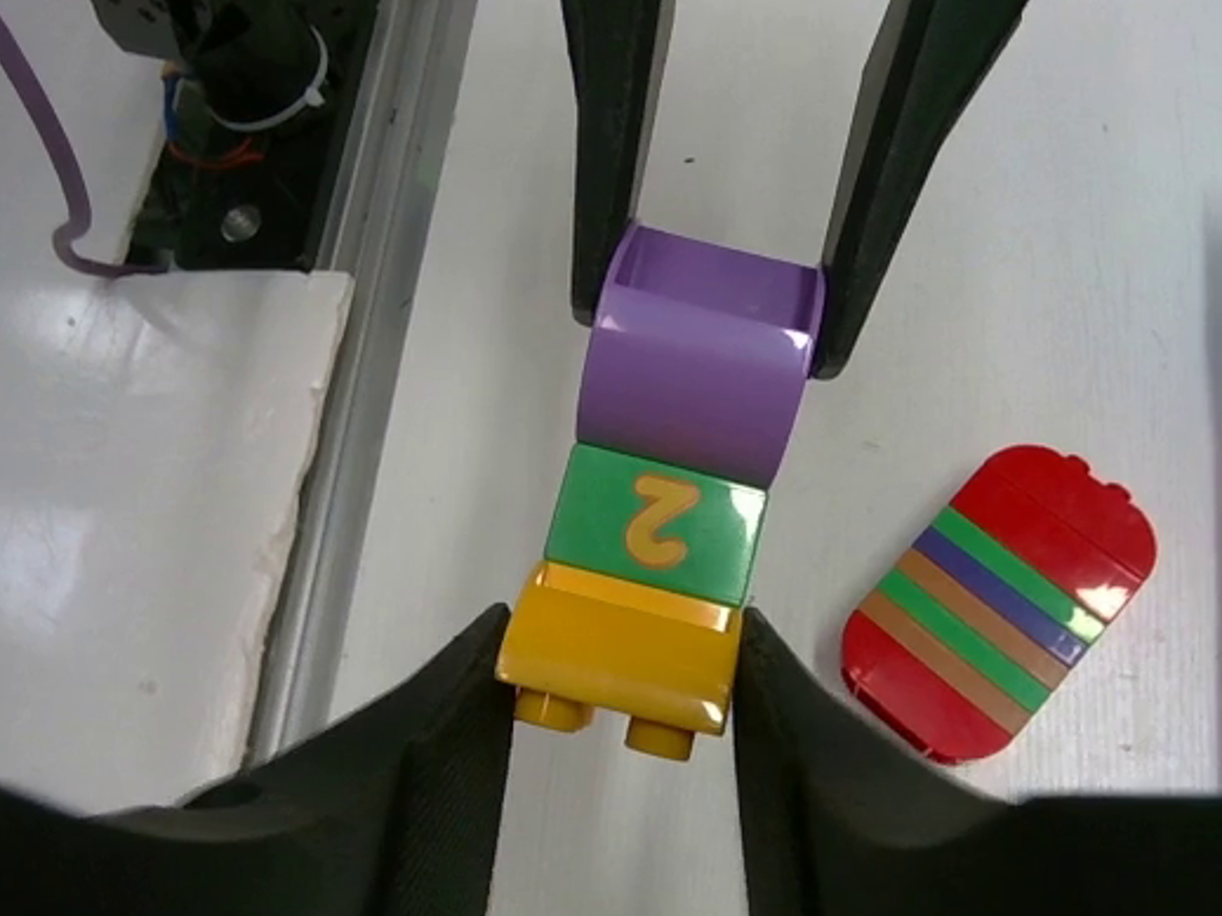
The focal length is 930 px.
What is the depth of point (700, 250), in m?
0.147
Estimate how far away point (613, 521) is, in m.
0.143
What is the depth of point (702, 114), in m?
0.420
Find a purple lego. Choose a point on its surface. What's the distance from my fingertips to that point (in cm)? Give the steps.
Where the fingertips would meet: pixel (625, 630), depth ≈ 14.9 cm
Purple lego: pixel (702, 337), depth ≈ 13.3 cm
Ahead = object depth - fingertip depth = 13.3 - 14.9 = -1.6 cm
Right of the fingertips ≈ 1.2 cm
Down from the fingertips ≈ -4.4 cm
Distance = sqrt(ahead^2 + right^2 + down^2) = sqrt((-1.6)^2 + 1.2^2 + (-4.4)^2) = 4.8 cm
